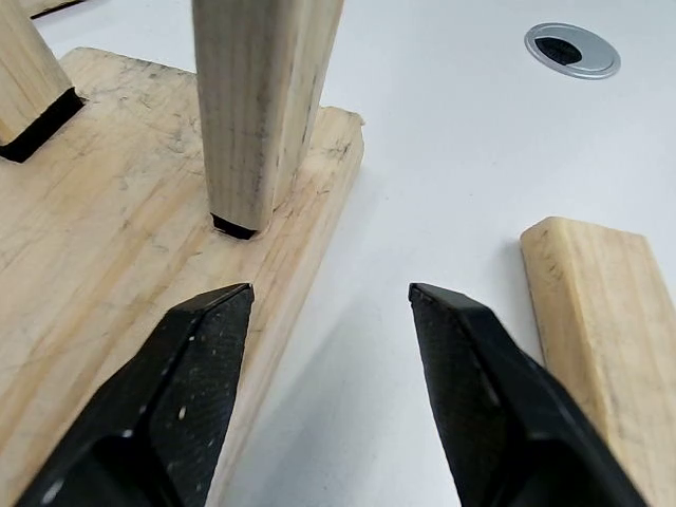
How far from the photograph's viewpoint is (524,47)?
0.687ft

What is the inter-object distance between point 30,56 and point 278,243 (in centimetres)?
11.9

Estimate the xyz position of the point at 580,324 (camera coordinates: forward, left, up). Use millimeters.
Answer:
(104, -80, -16)

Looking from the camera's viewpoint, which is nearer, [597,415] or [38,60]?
[597,415]

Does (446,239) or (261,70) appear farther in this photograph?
(446,239)

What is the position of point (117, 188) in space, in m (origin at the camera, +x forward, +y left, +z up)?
(0.119, 0.079, 0.032)

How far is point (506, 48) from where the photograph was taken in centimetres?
20.8

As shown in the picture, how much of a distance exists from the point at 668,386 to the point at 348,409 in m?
0.098

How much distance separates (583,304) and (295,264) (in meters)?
0.097

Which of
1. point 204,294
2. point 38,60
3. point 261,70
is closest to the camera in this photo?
point 261,70

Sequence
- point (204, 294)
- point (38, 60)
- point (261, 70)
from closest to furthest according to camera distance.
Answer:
point (261, 70)
point (204, 294)
point (38, 60)

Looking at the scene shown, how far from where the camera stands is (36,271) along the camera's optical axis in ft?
0.336

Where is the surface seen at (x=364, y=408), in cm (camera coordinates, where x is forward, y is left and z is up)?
(11.0, -1.1, -4.6)

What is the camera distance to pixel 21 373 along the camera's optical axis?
8.8 centimetres

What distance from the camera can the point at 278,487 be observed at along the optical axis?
0.322 ft

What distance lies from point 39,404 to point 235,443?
0.174 ft

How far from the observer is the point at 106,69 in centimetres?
14.6

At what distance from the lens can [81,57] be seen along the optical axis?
14.9 centimetres

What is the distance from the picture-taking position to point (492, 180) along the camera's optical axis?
158 millimetres

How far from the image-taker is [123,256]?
0.107m

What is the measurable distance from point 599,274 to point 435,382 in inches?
2.99

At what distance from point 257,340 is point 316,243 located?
0.042 m

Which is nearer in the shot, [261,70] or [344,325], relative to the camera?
[261,70]
